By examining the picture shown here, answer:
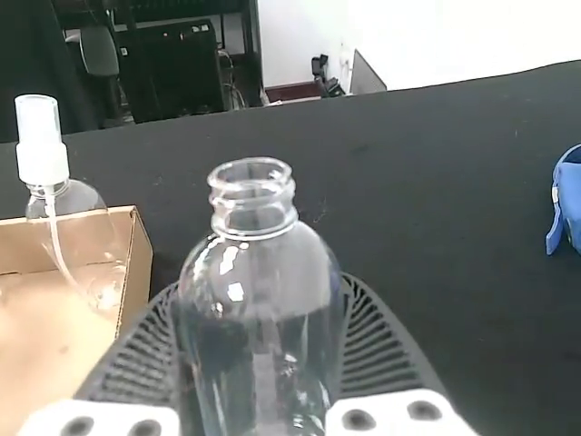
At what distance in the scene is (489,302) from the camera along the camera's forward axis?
27.0 cm

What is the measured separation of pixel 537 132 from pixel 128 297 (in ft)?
1.241

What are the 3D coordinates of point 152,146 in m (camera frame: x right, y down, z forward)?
(-0.133, -0.067, 0.410)

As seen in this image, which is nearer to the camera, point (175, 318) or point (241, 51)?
point (175, 318)

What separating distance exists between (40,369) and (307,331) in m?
0.230

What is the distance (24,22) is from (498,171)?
2.495 ft

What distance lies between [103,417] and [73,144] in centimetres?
40.8

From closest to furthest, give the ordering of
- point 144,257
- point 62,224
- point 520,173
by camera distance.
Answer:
point 62,224
point 144,257
point 520,173

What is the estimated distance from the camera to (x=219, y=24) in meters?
1.600

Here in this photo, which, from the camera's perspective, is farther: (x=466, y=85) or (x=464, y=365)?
(x=466, y=85)

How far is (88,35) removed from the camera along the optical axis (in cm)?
90.6

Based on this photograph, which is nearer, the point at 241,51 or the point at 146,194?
the point at 146,194

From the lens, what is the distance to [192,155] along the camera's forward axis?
1.300 feet

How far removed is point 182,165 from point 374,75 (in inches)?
33.13

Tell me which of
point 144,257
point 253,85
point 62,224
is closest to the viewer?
point 62,224

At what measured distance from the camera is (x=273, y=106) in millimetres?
448

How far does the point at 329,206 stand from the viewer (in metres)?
0.337

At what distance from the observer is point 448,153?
373 mm

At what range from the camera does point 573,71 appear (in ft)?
1.484

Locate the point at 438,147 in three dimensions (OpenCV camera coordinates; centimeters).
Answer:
(14.0, -6.1, 38.0)

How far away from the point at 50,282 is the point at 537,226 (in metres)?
0.363

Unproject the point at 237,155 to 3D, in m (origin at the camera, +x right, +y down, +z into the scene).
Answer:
(-0.046, -0.055, 0.392)

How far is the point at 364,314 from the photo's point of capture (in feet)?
0.346
